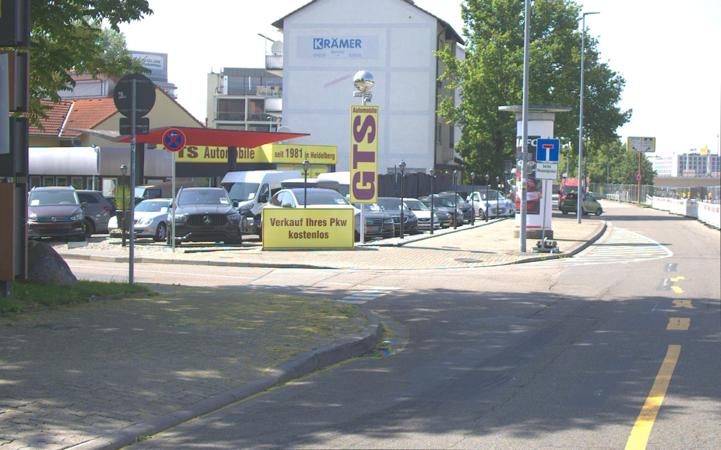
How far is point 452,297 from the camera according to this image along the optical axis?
1930cm

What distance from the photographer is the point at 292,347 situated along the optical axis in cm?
1236

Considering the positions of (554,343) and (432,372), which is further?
(554,343)

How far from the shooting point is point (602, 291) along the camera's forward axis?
2080 cm

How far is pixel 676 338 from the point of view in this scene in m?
14.0

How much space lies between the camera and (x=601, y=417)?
9128 mm

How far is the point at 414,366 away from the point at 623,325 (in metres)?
4.34

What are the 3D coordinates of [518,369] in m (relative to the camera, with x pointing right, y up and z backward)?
(1.49, -1.38, -11.99)

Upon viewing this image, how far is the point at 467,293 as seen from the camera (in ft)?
65.7

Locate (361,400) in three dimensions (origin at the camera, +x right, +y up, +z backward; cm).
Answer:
(2, -143, -1029)

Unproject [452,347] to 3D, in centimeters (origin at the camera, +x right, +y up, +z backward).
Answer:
(100, -134, -1363)

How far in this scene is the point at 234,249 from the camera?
3338 cm

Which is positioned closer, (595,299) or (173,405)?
(173,405)

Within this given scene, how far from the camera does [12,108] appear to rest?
13012 mm

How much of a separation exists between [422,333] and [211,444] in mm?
6827

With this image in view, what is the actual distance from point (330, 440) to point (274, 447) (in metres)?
0.42

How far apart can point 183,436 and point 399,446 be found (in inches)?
58.0

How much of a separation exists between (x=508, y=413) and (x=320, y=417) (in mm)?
1384

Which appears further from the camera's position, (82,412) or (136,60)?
(136,60)

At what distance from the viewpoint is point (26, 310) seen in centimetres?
1406

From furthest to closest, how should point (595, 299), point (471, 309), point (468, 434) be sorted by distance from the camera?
point (595, 299) → point (471, 309) → point (468, 434)

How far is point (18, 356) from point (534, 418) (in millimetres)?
4553

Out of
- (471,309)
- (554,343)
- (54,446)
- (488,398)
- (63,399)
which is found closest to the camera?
(54,446)
